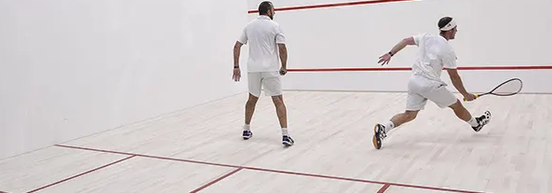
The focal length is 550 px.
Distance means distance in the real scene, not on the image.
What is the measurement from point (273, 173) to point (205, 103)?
9.05 ft

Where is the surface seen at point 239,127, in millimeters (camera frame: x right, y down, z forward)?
(-262, 221, 3964)

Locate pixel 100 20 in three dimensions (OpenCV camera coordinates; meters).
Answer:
(-1.31, -0.57, 4.03)

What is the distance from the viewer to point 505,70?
16.5ft

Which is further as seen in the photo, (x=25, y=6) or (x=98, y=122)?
(x=98, y=122)

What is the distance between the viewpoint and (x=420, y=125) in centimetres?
367

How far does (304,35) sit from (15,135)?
11.2ft

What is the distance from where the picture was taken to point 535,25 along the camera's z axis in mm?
4869

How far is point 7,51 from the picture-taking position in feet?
10.9

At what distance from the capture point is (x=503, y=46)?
5022mm

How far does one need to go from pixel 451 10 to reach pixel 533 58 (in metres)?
0.81

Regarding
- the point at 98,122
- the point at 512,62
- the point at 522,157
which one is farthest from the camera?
the point at 512,62

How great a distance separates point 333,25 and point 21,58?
130 inches

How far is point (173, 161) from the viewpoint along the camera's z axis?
2983mm

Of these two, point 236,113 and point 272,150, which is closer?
point 272,150

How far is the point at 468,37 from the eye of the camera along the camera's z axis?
5145 mm

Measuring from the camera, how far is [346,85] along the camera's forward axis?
579 centimetres

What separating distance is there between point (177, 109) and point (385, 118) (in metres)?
1.88

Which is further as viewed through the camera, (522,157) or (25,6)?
(25,6)

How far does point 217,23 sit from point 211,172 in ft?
10.1

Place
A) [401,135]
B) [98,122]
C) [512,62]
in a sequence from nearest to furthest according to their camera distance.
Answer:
1. [401,135]
2. [98,122]
3. [512,62]

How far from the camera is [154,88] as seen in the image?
4.60 metres

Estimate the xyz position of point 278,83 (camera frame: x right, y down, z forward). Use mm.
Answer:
(15, -77, 3253)
